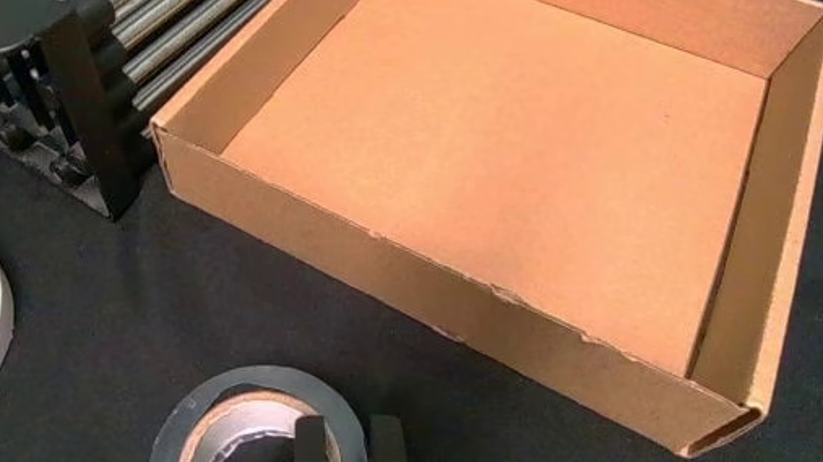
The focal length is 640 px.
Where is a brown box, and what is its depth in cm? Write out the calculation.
Pixel: (421, 279)
Edges: (210, 61), (802, 245)
Apparent size = sqrt((802 - 210)**2 + (245 - 61)**2) = 620 px
Real size ~ 20.2 cm
Depth = focal length * real size / apparent size = 640 * 20.2 / 620 = 20.9 cm
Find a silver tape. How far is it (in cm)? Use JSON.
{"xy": [184, 451], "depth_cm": 17.8}
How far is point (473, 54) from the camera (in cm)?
30.0
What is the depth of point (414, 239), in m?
0.239
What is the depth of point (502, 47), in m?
0.302
